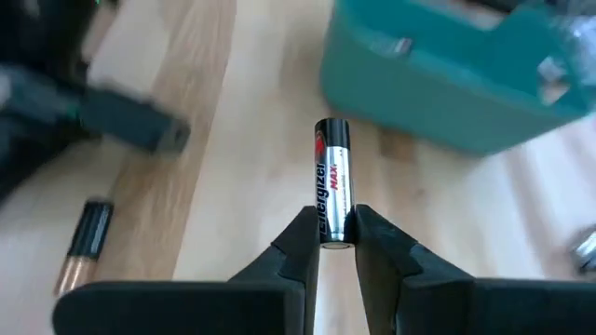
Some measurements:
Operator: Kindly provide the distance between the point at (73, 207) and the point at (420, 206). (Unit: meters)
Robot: Approx. 0.223 m
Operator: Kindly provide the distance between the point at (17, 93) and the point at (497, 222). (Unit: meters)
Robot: Approx. 0.311 m
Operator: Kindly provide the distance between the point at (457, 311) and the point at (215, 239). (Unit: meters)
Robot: Approx. 0.155 m
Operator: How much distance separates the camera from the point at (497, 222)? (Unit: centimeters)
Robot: Approx. 24.1 cm
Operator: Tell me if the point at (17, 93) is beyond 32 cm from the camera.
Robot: No
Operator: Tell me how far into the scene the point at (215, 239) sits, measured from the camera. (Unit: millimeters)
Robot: Approx. 176 mm
